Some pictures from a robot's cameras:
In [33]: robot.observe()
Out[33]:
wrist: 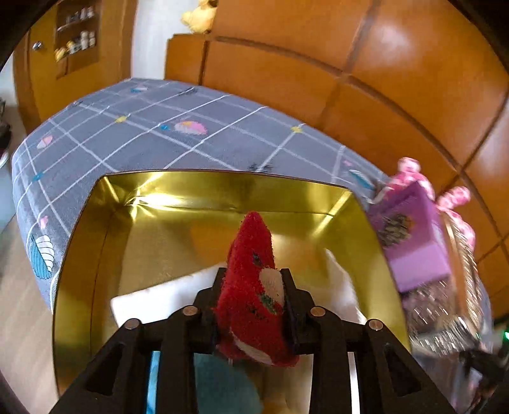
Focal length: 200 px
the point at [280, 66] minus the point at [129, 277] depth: 8.5 inches
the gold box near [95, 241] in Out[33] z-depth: 5.5 inches
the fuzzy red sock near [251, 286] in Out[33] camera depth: 3.5 inches
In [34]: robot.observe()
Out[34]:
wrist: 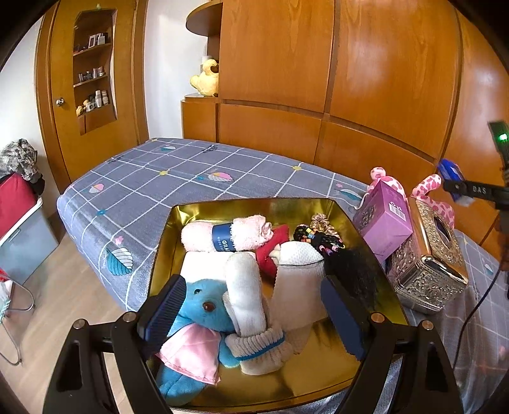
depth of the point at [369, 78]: 14.0 inches
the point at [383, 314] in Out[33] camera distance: 5.8 inches
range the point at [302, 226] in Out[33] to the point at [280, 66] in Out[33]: 16.3 inches
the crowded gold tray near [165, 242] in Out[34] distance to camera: 9.9 inches
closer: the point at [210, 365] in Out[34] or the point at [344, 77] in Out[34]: The point at [210, 365] in Out[34]
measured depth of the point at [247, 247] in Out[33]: 4.2 inches
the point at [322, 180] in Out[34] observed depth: 19.4 inches
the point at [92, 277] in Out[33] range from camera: 5.2 inches
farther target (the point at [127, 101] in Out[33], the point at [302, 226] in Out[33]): The point at [127, 101] in Out[33]
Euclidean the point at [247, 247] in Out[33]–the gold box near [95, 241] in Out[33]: 5.9 inches
